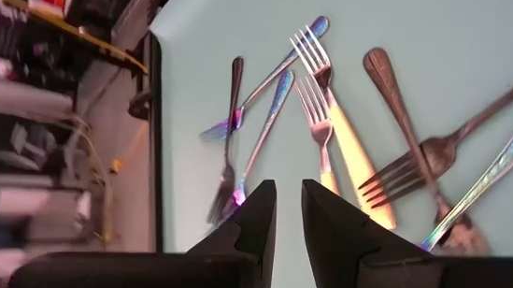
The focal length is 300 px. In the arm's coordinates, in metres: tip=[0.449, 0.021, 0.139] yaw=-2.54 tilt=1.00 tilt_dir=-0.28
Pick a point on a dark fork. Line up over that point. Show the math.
Dark fork: pixel (400, 179)
Spot straight below the gripper: (423, 218)
Gap right in the picture ~ -0.009 m
Gap up in the picture ~ 0.028 m
Picture right, in the arm's axes = (cos(yaw), sin(yaw)) = (cos(-2.54), sin(-2.54)) = (-0.824, -0.566)
Picture up, in the arm's axes = (-sin(yaw), cos(yaw)) = (0.566, -0.824)
Move = gap right * picture right + gap up * picture up = -0.009 * (-0.824, -0.566) + 0.028 * (0.566, -0.824) = (0.023, -0.018) m
New position = tip + move = (0.449, 0.021) + (0.023, -0.018) = (0.472, 0.003) m
Distance to move = sqrt(0.023**2 + (-0.018)**2) = 0.029 m
Lined up before moving (within 0.02 m)? 0.029 >= 0.02, so no
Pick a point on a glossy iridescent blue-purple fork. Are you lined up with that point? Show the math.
Glossy iridescent blue-purple fork: pixel (215, 134)
Spot straight below the gripper: (423, 218)
Gap right in the picture ~ -0.225 m
Gap up in the picture ~ 0.121 m
Picture right, in the arm's axes = (cos(yaw), sin(yaw)) = (cos(-2.54), sin(-2.54)) = (-0.824, -0.566)
Picture up, in the arm's axes = (-sin(yaw), cos(yaw)) = (0.566, -0.824)
Move = gap right * picture right + gap up * picture up = -0.225 * (-0.824, -0.566) + 0.121 * (0.566, -0.824) = (0.254, 0.028) m
New position = tip + move = (0.449, 0.021) + (0.254, 0.028) = (0.703, 0.049) m
Distance to move = sqrt(0.254**2 + 0.028**2) = 0.256 m
Lined up (within 0.02 m)? 0.256 >= 0.02, so no
